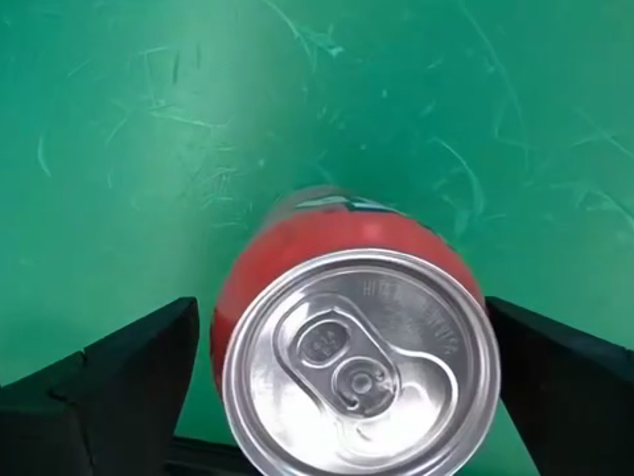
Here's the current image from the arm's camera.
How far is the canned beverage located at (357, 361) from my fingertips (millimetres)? 18 mm.
